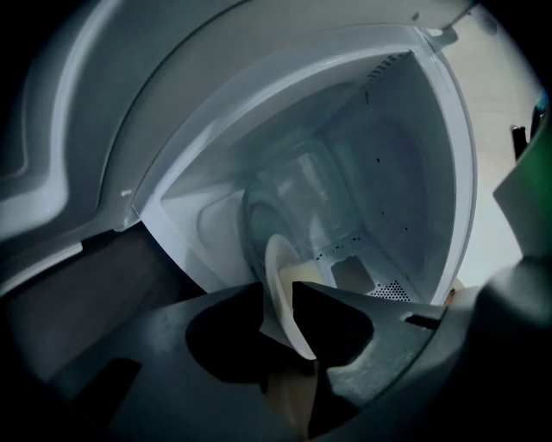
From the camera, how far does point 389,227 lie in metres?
0.20

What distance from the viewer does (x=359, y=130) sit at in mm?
136

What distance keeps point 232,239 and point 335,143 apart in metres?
0.25

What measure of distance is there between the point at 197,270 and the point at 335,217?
13.20 inches

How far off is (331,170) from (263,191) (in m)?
0.17

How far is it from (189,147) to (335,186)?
0.32 m

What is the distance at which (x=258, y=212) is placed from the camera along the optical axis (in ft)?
0.67

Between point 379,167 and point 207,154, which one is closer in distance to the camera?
point 207,154

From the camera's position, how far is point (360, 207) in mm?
284

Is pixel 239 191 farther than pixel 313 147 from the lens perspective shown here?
No

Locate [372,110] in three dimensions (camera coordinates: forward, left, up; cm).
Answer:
(8.9, -9.4, 10.6)

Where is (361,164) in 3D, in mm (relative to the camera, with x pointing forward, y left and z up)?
(193, -146, 93)

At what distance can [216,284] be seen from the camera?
8.8 cm

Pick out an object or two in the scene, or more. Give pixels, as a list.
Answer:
- plate (281,268)

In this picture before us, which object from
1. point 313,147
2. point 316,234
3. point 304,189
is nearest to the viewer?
point 313,147

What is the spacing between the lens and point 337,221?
0.34 metres

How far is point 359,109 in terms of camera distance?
0.10 meters

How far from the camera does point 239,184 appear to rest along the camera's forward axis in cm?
18.2
